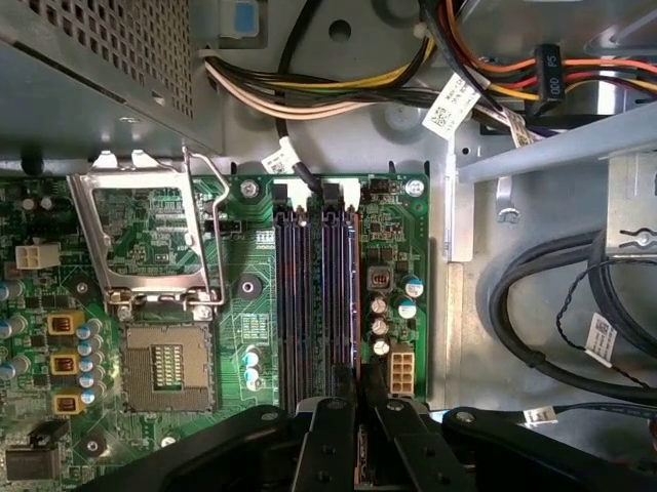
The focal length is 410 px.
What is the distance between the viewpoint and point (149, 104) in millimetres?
108

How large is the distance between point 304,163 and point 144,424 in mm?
142

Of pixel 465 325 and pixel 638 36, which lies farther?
pixel 465 325

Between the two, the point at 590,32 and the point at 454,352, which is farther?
the point at 454,352

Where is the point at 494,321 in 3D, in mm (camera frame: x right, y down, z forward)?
(78, 34, 192)

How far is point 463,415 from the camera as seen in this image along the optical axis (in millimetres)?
106

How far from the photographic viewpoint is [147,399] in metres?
0.183

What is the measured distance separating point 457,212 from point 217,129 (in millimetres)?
112

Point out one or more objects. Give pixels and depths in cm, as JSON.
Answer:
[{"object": "ram", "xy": [351, 309], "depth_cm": 16.8}, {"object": "open processor socket", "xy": [165, 364], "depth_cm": 18.3}]

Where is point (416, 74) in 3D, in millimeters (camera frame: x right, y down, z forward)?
(37, -75, 171)

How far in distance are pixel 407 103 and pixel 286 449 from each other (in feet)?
0.460

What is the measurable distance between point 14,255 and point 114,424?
88 millimetres

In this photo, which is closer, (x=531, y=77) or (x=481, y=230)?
(x=531, y=77)

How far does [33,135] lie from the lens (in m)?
0.128

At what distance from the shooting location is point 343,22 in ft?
0.588

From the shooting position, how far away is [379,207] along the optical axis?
6.97 inches

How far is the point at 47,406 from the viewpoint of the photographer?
0.185 m

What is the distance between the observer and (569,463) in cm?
8.3
